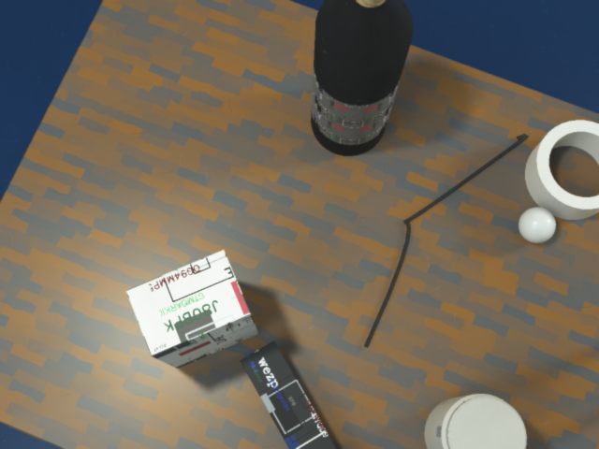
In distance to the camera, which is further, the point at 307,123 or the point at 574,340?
the point at 307,123

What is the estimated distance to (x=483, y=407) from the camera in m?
0.758

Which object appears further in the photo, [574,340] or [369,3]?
[574,340]

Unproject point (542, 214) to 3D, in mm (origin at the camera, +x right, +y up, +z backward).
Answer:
(265, 11, -896)

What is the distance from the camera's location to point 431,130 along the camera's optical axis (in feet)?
3.147

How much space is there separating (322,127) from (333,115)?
0.058 m

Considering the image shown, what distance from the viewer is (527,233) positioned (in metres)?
0.901

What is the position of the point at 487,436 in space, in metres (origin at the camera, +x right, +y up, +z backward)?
(0.172, -0.194, -0.751)

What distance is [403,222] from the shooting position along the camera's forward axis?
933 mm

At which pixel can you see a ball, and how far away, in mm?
(536, 224), 893 mm

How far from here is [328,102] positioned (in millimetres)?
822

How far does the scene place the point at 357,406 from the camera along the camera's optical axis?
884 millimetres

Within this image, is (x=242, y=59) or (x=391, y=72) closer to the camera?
(x=391, y=72)

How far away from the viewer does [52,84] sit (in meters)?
1.713

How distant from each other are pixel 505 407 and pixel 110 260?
1.483 ft

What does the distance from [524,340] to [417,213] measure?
18.1 centimetres

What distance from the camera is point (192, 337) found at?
0.736m

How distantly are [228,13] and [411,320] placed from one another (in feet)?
1.398
